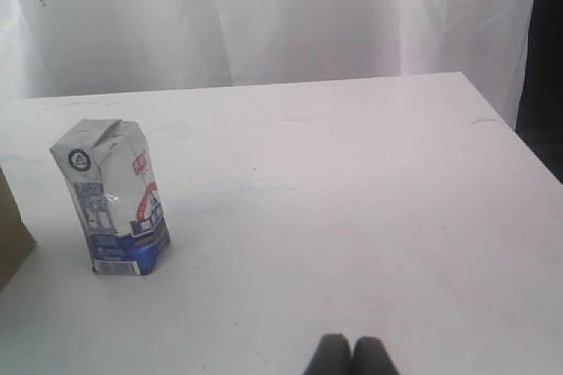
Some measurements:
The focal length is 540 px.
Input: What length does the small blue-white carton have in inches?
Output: Taking its longest dimension, the small blue-white carton measures about 4.5 in.
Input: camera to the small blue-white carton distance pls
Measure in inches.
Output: The estimated depth of the small blue-white carton from the camera is 14.3 in.
